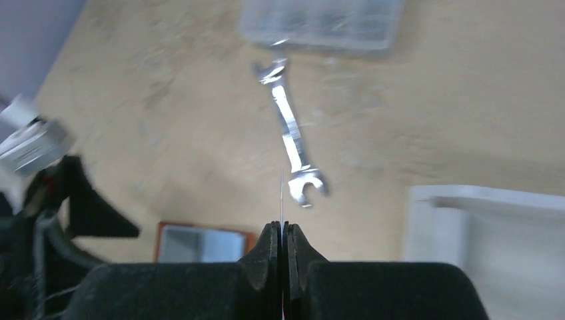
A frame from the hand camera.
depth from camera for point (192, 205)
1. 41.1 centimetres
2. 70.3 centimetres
1. 41.1 centimetres
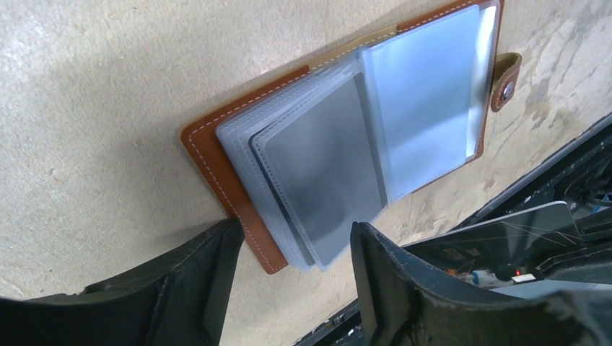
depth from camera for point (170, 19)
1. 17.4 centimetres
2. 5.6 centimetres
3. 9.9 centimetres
3. 9.9 centimetres
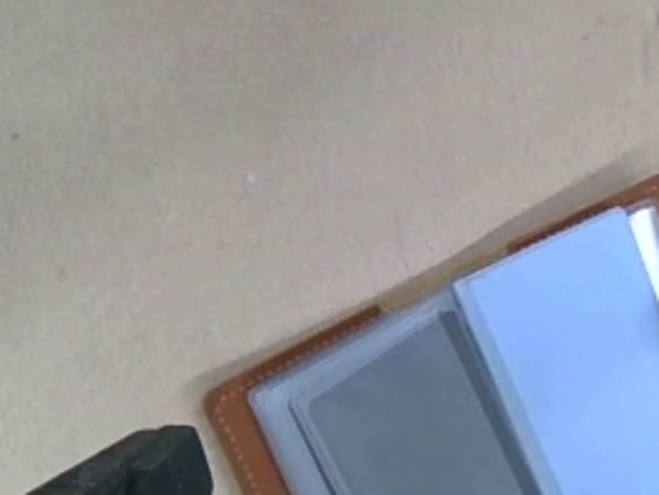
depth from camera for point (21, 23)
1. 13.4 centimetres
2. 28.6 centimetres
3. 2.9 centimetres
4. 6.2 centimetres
2. 28.6 centimetres
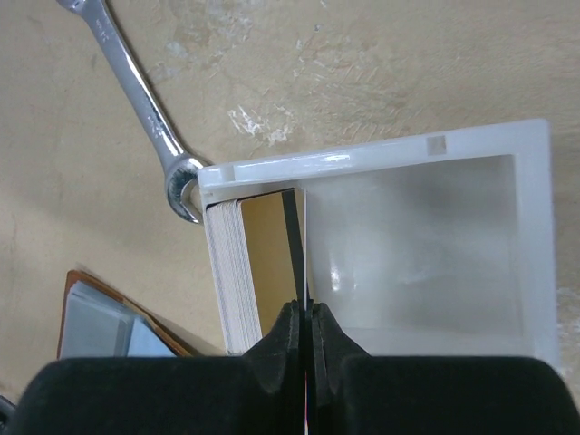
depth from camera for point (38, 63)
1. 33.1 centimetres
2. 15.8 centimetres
1. 33.1 centimetres
